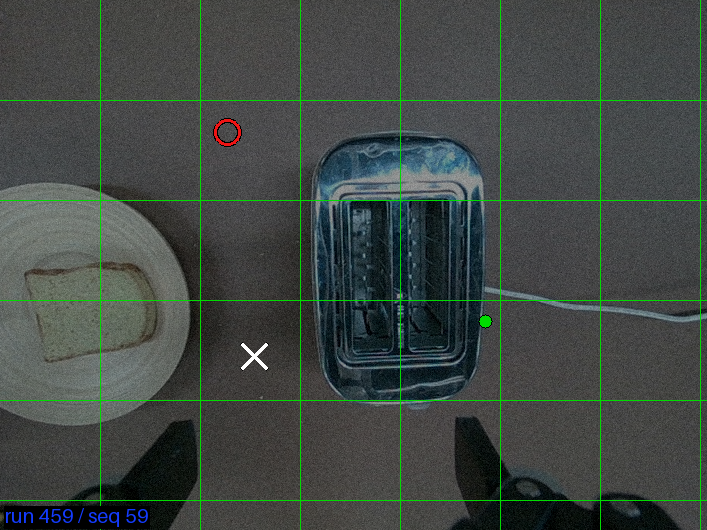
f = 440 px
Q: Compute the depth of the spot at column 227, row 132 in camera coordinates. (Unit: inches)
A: Looks like 21.2 in.
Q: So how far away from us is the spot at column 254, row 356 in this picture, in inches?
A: Its depth is about 23.2 in.
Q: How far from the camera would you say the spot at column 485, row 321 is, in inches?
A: Around 23.2 in.
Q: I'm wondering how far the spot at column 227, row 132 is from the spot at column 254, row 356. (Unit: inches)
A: About 11.4 in, straight-line.
